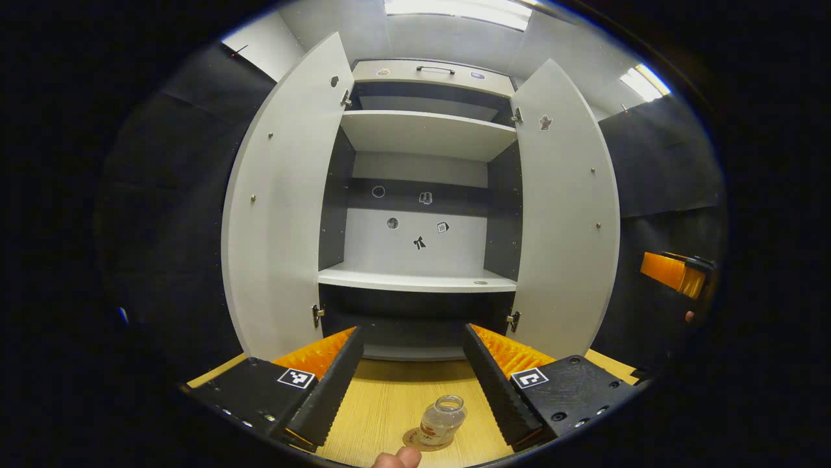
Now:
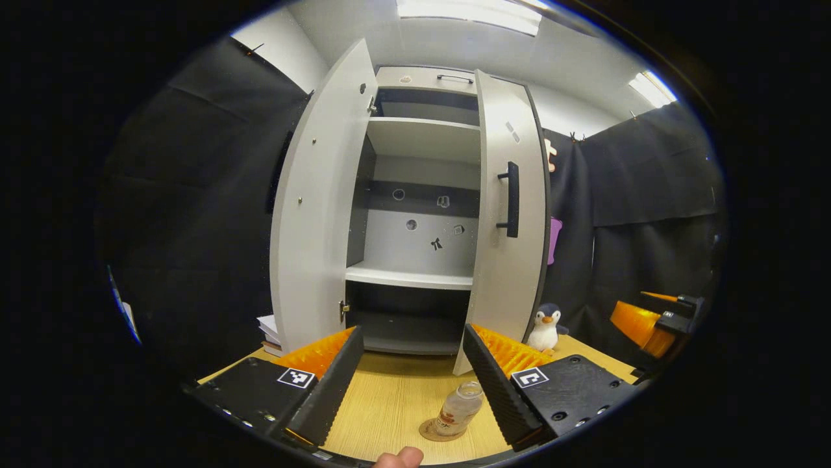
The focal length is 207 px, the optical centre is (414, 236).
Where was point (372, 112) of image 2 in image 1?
[347, 105]
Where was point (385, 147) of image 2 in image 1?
[363, 142]
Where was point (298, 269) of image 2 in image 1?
[255, 272]
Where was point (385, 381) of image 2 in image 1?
[367, 388]
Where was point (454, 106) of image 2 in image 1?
[435, 97]
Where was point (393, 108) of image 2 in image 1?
[372, 102]
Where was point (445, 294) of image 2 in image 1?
[429, 297]
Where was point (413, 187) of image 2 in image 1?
[393, 184]
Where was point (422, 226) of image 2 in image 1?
[404, 224]
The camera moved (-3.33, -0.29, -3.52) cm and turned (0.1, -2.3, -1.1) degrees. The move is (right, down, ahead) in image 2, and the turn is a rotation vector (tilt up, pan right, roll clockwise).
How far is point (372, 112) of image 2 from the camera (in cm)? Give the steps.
In image 1: (347, 105)
Lens distortion: too large to triangulate
Depth by eye ≈ 45.8 cm
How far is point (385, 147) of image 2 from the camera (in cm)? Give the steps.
In image 1: (363, 142)
Lens distortion: too large to triangulate
Depth by eye ≈ 61.7 cm
